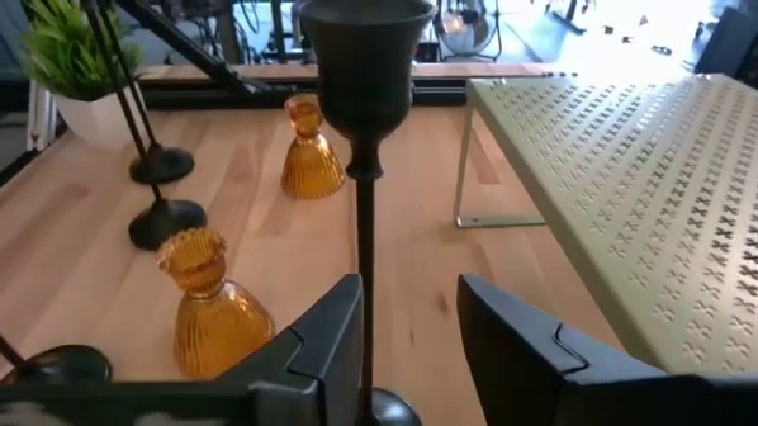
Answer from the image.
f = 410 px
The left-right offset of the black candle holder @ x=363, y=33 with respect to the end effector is 14 mm to the left.
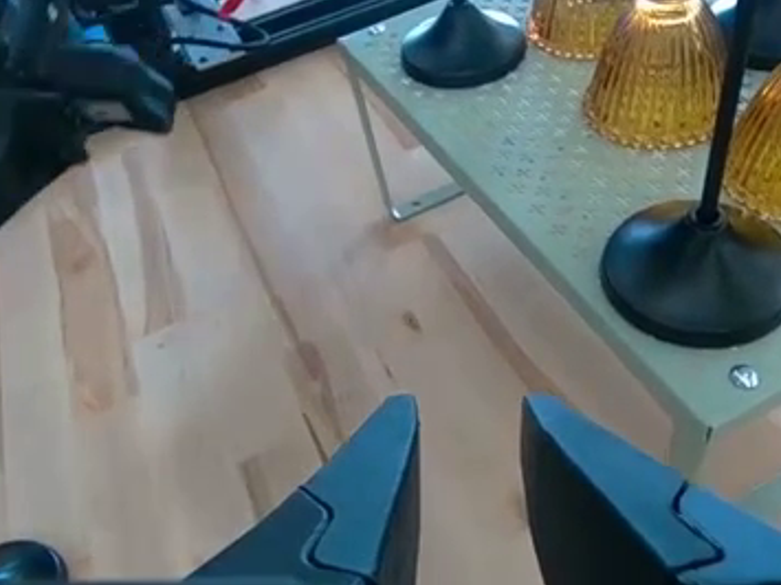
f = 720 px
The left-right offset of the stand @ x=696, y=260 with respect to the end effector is 86 mm to the right.
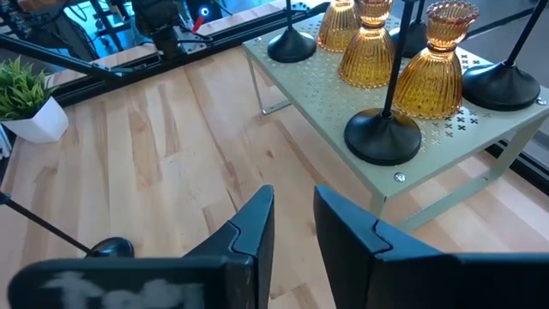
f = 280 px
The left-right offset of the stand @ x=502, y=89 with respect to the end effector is 206 mm to the right.
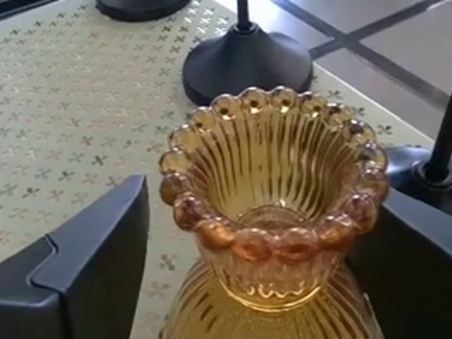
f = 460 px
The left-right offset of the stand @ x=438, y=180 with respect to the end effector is 62 mm to the right.
